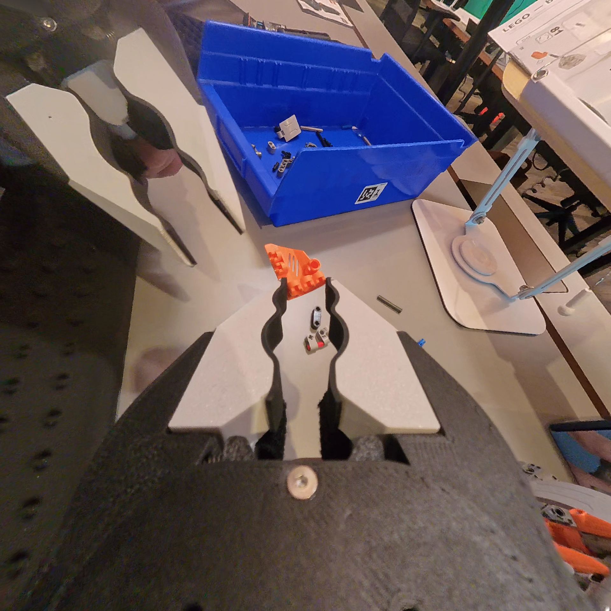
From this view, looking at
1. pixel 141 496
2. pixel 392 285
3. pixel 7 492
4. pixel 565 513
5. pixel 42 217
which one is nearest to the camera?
pixel 141 496

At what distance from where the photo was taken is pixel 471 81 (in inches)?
102.09

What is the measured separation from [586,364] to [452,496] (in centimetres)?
46.1

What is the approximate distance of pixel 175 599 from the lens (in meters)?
0.04

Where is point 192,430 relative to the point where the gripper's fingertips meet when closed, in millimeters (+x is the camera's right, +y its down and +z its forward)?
(-28, 45, -90)

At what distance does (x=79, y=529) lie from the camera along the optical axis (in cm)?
4.6

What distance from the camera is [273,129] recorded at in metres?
0.39

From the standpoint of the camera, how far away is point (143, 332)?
20.7 centimetres

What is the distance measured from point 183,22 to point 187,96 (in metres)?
0.43

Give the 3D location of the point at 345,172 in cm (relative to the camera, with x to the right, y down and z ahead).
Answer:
(4.1, -13.7, 26.3)

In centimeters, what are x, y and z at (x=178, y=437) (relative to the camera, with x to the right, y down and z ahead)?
(-3.0, 3.1, 6.0)

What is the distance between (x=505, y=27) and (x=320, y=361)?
456 mm

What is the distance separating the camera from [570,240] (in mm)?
1555

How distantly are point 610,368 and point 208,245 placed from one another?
0.55 metres

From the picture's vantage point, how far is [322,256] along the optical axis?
0.991 ft

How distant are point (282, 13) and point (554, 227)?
2638 millimetres

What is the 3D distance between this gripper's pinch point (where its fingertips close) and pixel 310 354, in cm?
10.6

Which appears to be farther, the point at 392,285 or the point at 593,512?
the point at 392,285

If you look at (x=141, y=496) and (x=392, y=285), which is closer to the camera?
(x=141, y=496)

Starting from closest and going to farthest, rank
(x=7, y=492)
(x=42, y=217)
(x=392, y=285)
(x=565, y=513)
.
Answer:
1. (x=7, y=492)
2. (x=565, y=513)
3. (x=42, y=217)
4. (x=392, y=285)

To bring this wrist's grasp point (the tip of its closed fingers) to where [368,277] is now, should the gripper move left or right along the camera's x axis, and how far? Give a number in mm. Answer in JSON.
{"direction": "right", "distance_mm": 75}

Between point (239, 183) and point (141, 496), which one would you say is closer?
point (141, 496)

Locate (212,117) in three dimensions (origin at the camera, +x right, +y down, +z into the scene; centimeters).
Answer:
(-11.3, -22.8, 31.1)

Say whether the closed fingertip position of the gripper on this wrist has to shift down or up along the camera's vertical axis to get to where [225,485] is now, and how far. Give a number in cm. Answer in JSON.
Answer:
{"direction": "down", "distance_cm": 4.9}

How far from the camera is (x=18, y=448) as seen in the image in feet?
0.47

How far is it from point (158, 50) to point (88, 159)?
6.4 centimetres

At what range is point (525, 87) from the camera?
268mm
